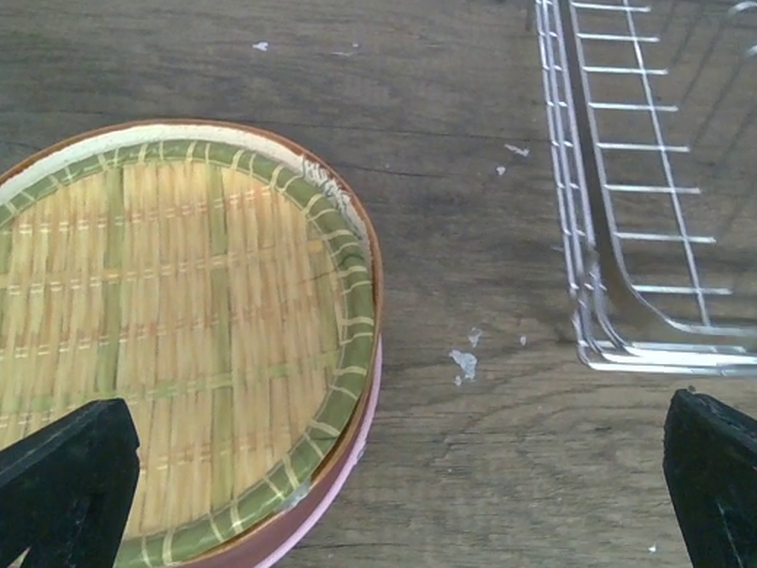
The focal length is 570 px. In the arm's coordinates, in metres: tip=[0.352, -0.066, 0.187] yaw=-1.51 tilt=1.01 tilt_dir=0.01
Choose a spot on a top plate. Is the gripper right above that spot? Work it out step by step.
Top plate: at (143, 306)
Where the gripper would land: (371, 527)
Offset right in the picture ≈ -0.100 m
Offset up in the picture ≈ 0.081 m
Picture right, in the arm's axes = (cos(yaw), sin(yaw)) = (cos(-1.51), sin(-1.51)) = (0.061, -0.998)
Picture up, in the arm's axes = (-sin(yaw), cos(yaw)) = (0.998, 0.061)
Move = offset right × picture right + offset up × picture up = -0.100 × (0.061, -0.998) + 0.081 × (0.998, 0.061) = (0.075, 0.105) m
New position = tip + move = (0.352, -0.066) + (0.075, 0.105) = (0.427, 0.039) m
Length of the move = √(0.075² + 0.105²) = 0.129 m
Lined up (within 0.02 m)? 0.129 ≥ 0.02, so no
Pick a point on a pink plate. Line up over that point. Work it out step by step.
Pink plate: at (299, 516)
Where the gripper would land: (371, 527)
Offset right in the picture ≈ -0.027 m
Offset up in the picture ≈ 0.001 m
Picture right, in the arm's axes = (cos(yaw), sin(yaw)) = (cos(-1.51), sin(-1.51)) = (0.061, -0.998)
Picture up, in the arm's axes = (-sin(yaw), cos(yaw)) = (0.998, 0.061)
Move = offset right × picture right + offset up × picture up = -0.027 × (0.061, -0.998) + 0.001 × (0.998, 0.061) = (-0.001, 0.027) m
New position = tip + move = (0.352, -0.066) + (-0.001, 0.027) = (0.351, -0.039) m
Length of the move = √((-0.001)² + 0.027²) = 0.027 m
Lined up to begin with (within 0.02 m)? 0.027 ≥ 0.02, so no
